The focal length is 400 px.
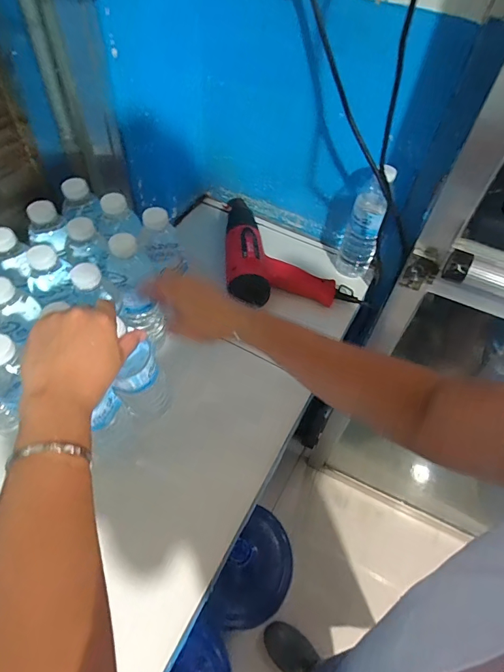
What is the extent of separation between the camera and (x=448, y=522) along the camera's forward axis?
1.24m

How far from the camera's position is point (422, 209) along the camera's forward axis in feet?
2.09

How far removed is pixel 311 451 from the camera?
4.629ft

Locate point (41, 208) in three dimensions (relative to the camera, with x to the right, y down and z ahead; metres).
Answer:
(-0.268, -0.162, 0.505)

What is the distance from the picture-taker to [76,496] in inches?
10.19

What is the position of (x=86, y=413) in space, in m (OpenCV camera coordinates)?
(-0.131, 0.061, 0.315)

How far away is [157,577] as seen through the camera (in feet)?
1.51

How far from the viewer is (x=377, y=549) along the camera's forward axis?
1283 mm

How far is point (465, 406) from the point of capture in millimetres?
361

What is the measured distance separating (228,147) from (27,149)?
378mm

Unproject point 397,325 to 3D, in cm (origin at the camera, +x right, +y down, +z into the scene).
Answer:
(50.8, -3.5, 138.8)

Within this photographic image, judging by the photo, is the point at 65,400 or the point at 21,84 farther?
the point at 21,84

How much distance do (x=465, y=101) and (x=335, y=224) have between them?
27.9 centimetres

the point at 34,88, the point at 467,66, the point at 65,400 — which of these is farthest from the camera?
the point at 34,88

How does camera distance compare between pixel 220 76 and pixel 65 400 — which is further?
pixel 220 76

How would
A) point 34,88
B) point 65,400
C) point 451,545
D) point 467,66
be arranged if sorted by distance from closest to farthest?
point 65,400
point 467,66
point 34,88
point 451,545

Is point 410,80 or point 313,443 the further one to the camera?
point 313,443

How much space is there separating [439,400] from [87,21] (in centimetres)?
59.0

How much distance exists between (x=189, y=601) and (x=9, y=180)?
2.513ft

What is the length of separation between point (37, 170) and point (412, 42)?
67.8 centimetres

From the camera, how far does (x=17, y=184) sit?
2.476ft

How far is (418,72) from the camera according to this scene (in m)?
0.52

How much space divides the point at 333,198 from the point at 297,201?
3.00 inches
